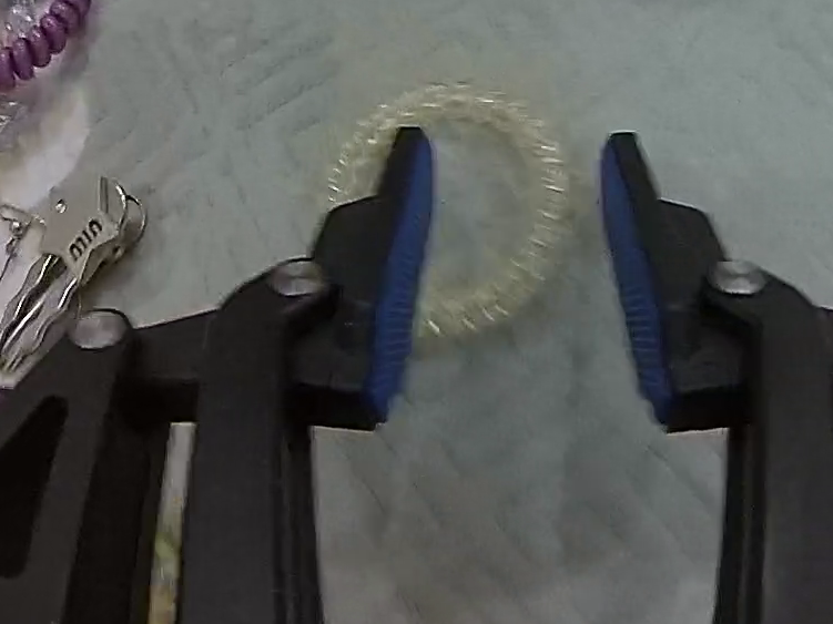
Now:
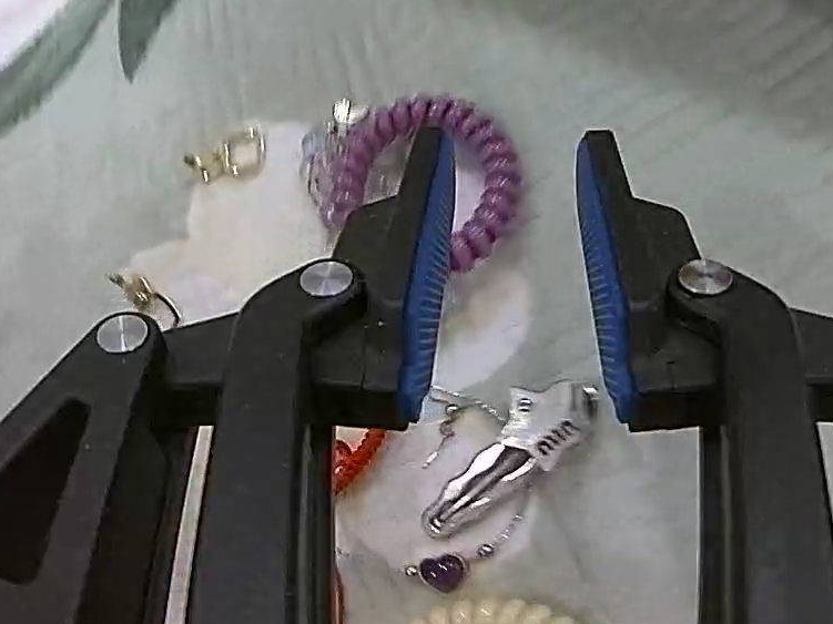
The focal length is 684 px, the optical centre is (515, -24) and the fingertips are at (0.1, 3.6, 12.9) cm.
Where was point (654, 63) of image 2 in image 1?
out of view
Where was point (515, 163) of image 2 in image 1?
out of view
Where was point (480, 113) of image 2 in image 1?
out of view
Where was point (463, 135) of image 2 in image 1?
out of view
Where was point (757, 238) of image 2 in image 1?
[299, 34]
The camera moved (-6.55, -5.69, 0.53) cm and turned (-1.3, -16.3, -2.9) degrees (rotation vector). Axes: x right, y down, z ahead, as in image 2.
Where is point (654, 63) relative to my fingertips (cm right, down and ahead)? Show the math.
In image 1: out of view, so can't triangulate
Estimated depth ≈ 19.0 cm
Right of the camera ≈ 4.0 cm
Down from the camera ≈ 2.5 cm
From the fingertips = (right, down, depth) − fingertips = (4.0, 2.5, 19.0) − (0.1, 3.6, 12.9) = (3.9, -1.1, 6.1) cm
Would closing now pinch that exact spot? no
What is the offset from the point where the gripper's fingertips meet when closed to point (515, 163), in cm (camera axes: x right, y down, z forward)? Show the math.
In image 1: out of view, so can't triangulate
Estimated depth ≈ 17.5 cm
Right of the camera = (x − centre x) × depth / focal length = (515 − 515) × 17.5 / 684 = 0.0 cm
Down from the camera = (y − centre y) × depth / focal length = (163 − (-24)) × 17.5 / 684 = 4.8 cm
From the fingertips = (right, down, depth) − fingertips = (0.0, 4.8, 17.5) − (0.1, 3.6, 12.9) = (-0.1, 1.2, 4.6) cm
Would closing now pinch that exact spot? no
